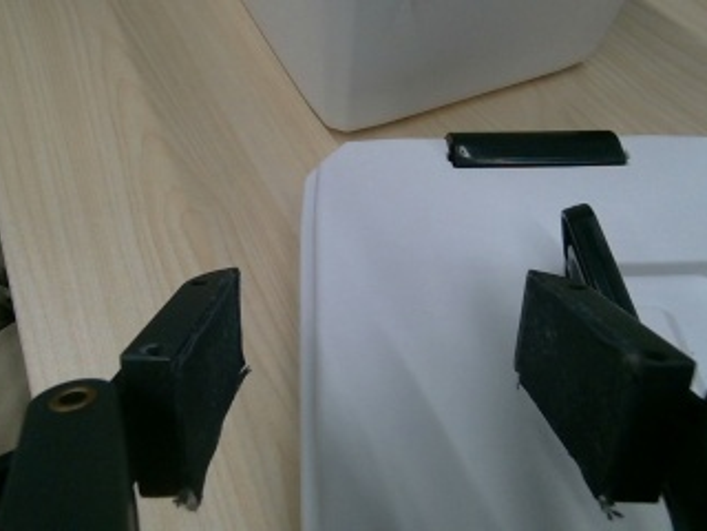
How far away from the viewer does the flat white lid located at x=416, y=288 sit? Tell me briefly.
Measured from the camera, the flat white lid located at x=416, y=288 is 15.2 centimetres away.

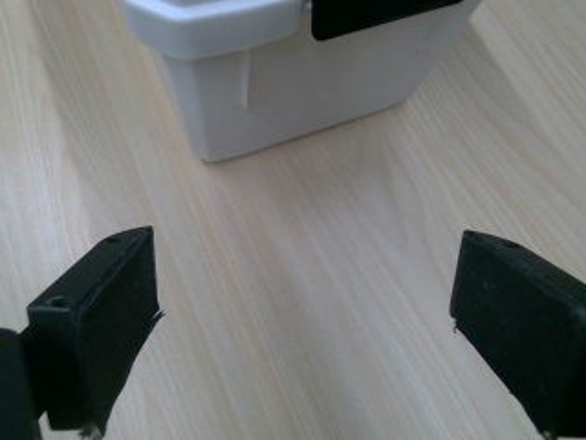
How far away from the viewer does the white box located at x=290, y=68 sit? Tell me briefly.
Measured from the camera, the white box located at x=290, y=68 is 17.8 centimetres away.

